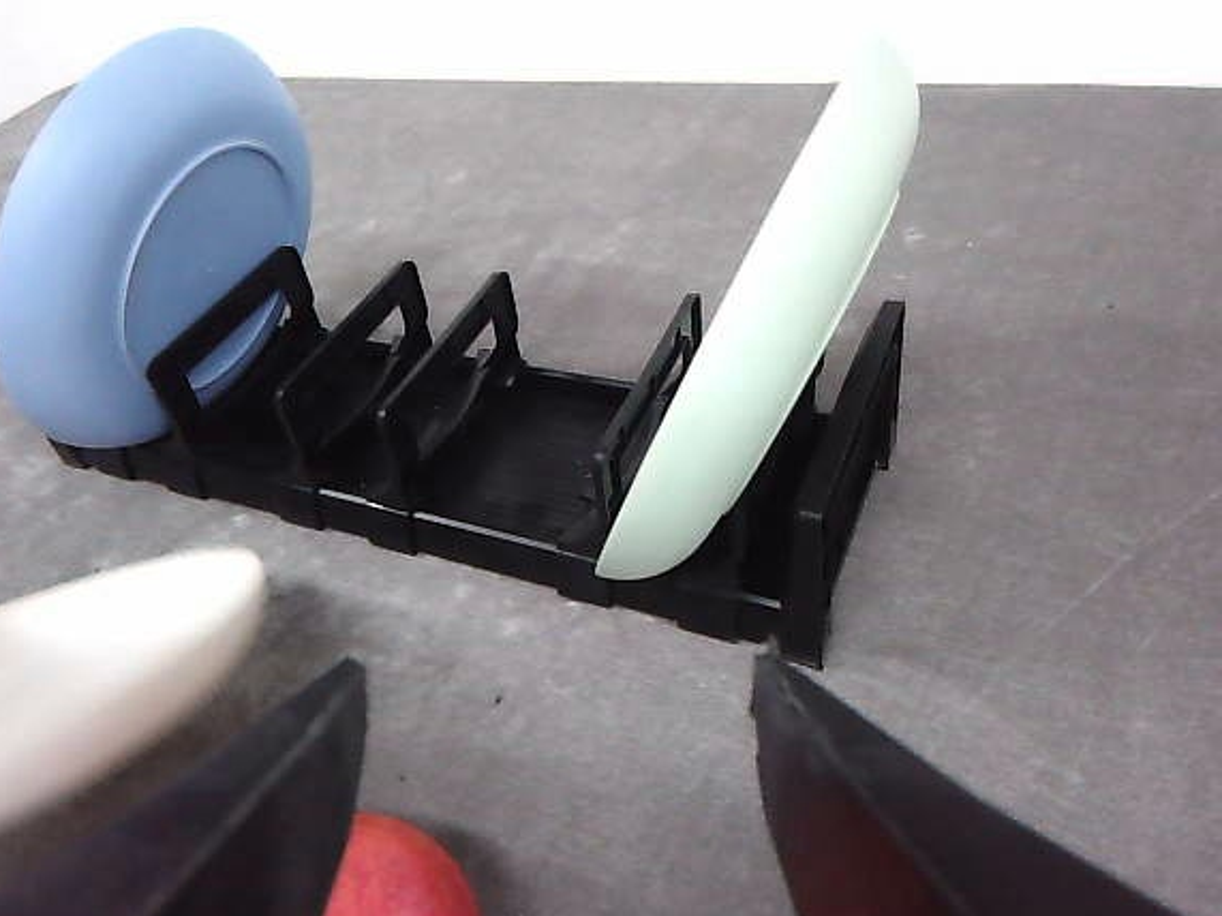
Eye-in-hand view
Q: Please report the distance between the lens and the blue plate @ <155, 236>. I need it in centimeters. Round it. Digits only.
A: 41
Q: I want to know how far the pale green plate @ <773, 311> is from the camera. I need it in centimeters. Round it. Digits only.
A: 24
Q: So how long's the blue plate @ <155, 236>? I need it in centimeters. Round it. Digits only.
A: 18
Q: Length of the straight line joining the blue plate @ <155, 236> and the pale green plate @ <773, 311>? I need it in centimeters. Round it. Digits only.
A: 28
